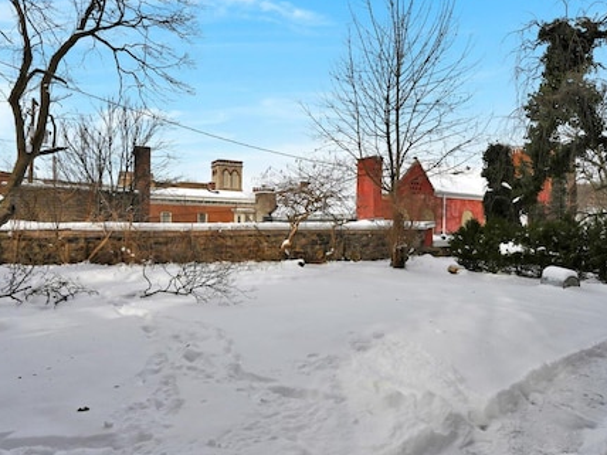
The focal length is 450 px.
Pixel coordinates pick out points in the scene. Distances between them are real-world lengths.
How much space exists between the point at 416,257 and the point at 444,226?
18009 millimetres

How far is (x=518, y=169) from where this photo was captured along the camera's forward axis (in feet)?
56.8

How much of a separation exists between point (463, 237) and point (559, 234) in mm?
2715

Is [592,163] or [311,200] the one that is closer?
[311,200]

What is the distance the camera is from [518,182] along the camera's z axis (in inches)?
680

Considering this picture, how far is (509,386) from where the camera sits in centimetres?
355

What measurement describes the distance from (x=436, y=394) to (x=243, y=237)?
9.35m

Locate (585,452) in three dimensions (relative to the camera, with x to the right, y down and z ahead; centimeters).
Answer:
(174, 140, 258)

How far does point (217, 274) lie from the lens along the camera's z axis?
714cm

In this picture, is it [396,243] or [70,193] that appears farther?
[70,193]

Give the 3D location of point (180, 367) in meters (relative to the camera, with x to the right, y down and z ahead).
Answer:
(-0.98, 1.15, 3.84)

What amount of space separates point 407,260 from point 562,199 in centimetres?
797

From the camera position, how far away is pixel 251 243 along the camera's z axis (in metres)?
12.3

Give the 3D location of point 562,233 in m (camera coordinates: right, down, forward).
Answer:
(6.36, 0.14, 10.42)

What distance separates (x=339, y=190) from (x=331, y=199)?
497 millimetres

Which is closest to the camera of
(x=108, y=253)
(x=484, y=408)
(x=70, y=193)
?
(x=484, y=408)

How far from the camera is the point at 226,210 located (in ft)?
105

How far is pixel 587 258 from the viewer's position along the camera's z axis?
10227mm

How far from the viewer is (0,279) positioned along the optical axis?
677 centimetres

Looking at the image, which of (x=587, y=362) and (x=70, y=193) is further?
(x=70, y=193)

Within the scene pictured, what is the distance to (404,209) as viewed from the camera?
460 inches

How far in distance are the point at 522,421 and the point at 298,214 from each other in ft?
31.0

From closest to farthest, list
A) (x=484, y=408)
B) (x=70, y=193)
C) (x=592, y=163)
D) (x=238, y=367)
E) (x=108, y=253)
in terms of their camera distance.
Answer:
(x=484, y=408)
(x=238, y=367)
(x=108, y=253)
(x=592, y=163)
(x=70, y=193)
